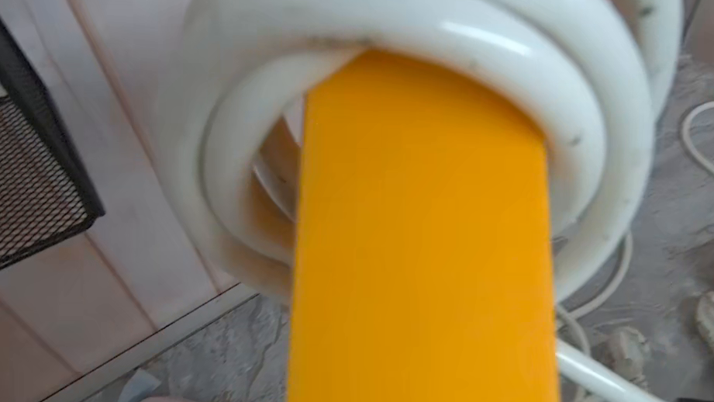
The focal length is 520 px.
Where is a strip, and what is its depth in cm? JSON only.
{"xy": [420, 316], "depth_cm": 5.9}
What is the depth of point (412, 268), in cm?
6.0
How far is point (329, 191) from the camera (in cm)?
6.3
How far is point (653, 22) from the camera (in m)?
0.071
